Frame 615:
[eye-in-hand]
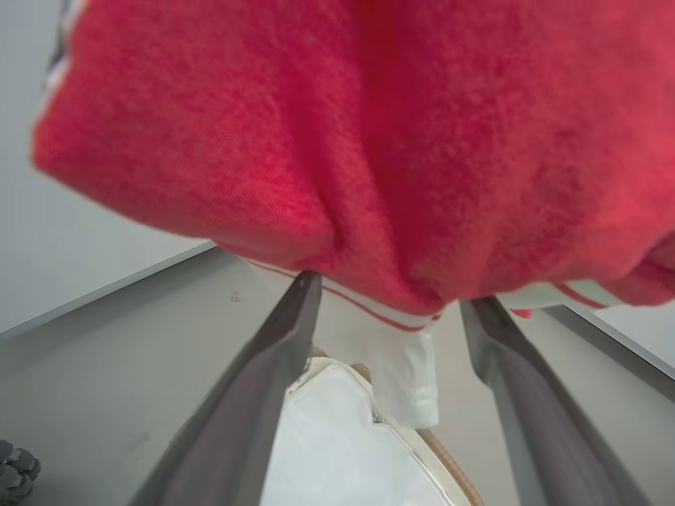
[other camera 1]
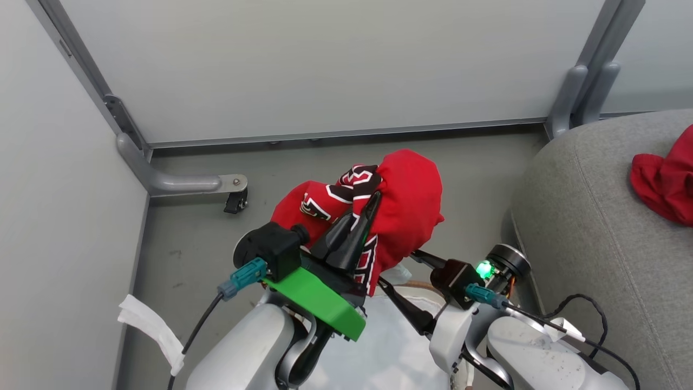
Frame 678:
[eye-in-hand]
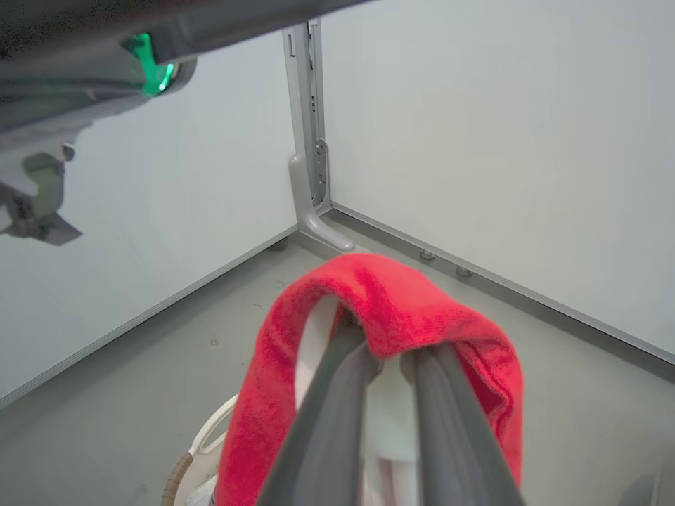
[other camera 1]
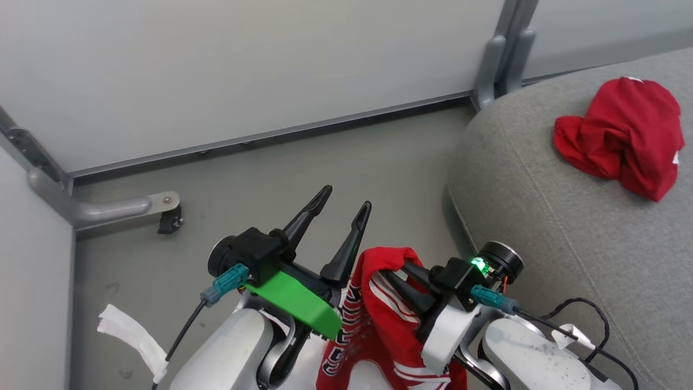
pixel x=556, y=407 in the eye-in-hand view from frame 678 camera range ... 20.9 in
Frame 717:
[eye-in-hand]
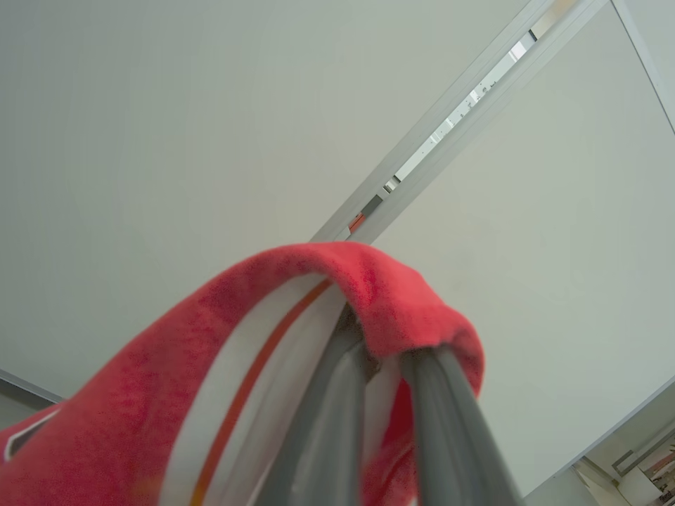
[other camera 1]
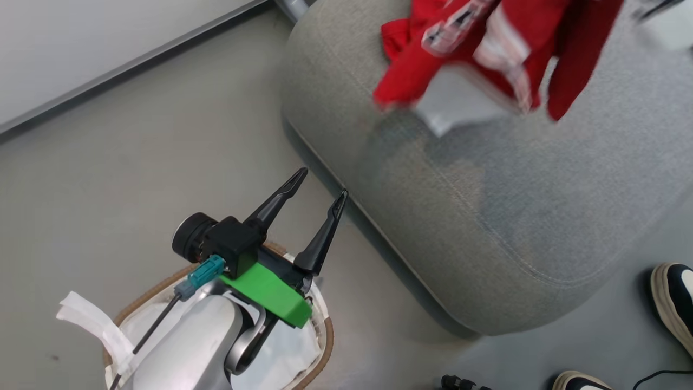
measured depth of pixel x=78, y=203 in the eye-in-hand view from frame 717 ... 21.6 in
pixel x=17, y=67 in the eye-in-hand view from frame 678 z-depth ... 2.7 in
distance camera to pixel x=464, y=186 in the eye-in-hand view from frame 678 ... 24.7 in
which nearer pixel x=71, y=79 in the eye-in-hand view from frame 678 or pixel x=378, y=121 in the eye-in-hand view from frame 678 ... Pixel x=71, y=79 in the eye-in-hand view from frame 678
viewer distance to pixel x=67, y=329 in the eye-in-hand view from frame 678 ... 21.5 in
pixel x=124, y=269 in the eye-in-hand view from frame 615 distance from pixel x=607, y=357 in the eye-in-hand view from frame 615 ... 33.5 in
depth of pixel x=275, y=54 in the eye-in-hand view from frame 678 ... 23.7 in
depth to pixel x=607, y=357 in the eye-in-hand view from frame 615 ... 23.0 in
